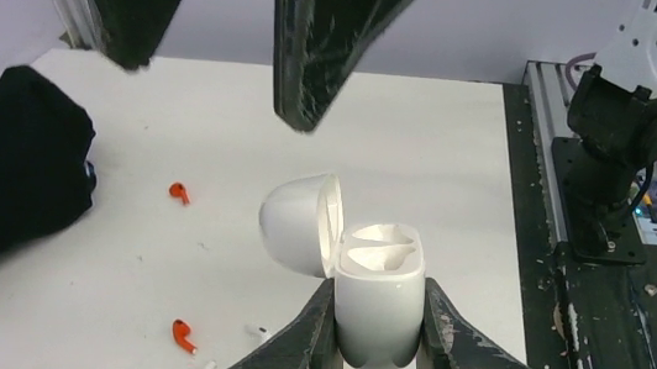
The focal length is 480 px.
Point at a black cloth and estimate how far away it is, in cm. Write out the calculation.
Pixel: (38, 132)
Opposite edges: (40, 74), (40, 236)
Span in the image = 236 - 74 = 162 px
True span ≈ 16.3 cm
Depth = focal length · true span / span in the image = 480 · 16.3 / 162 = 48.3 cm
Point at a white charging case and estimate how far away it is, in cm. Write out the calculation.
Pixel: (373, 262)
Opposite edges: (298, 180), (417, 345)
Span in the image = √((417 - 298)² + (345 - 180)²) = 203 px
True span ≈ 4.8 cm
Depth = focal length · true span / span in the image = 480 · 4.8 / 203 = 11.3 cm
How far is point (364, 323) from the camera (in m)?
0.10
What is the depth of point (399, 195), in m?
0.53
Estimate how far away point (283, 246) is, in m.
0.12
